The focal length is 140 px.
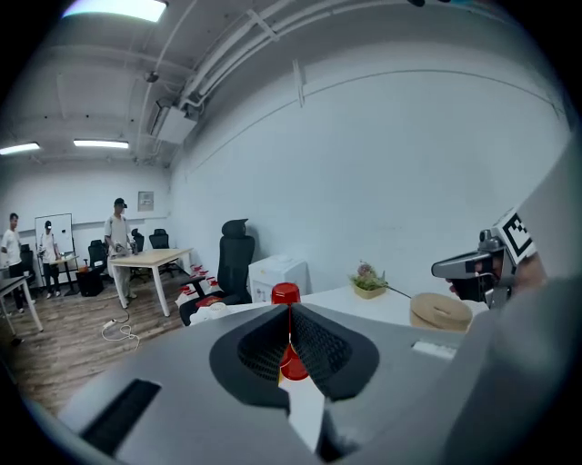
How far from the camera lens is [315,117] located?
85.1 cm

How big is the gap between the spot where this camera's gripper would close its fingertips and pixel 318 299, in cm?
56.3

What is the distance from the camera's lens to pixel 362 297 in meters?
0.56

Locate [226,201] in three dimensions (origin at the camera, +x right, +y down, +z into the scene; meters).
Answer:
(-0.740, -0.387, 1.526)

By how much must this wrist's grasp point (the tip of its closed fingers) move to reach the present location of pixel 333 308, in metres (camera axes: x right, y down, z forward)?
(0.174, 0.257, 0.406)

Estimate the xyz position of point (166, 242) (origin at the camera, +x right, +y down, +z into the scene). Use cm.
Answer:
(-314.2, 23.7, 284.3)

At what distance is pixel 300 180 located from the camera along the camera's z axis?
0.98 m

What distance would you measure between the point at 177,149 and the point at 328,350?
4.51m

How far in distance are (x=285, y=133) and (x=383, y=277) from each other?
1244mm

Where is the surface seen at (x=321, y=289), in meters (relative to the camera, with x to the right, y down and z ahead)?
(0.234, 0.408, 0.953)

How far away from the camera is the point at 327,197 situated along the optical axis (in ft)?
2.88

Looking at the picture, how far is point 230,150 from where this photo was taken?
144.7cm

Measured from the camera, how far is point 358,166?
0.74m

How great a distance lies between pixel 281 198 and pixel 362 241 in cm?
67.9

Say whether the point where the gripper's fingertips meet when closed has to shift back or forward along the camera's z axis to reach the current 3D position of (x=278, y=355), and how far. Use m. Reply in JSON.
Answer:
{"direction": "back", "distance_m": 0.029}

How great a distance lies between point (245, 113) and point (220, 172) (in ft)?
2.61

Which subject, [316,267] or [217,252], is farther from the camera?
[217,252]

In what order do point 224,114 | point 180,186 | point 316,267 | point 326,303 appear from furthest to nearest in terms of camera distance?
point 180,186 > point 224,114 > point 316,267 > point 326,303

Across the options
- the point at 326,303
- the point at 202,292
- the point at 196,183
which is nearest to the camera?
the point at 326,303

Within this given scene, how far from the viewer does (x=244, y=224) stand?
1.15 meters

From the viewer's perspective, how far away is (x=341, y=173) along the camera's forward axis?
0.81 meters

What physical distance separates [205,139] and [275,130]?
1.70 m

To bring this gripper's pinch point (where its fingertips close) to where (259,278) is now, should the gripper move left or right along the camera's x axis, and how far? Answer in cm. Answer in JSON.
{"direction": "left", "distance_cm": 20.2}

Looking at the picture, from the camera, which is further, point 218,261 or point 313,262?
point 218,261

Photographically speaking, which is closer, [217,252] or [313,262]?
[313,262]

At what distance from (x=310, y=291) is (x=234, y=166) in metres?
1.51

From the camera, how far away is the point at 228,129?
1.47 m
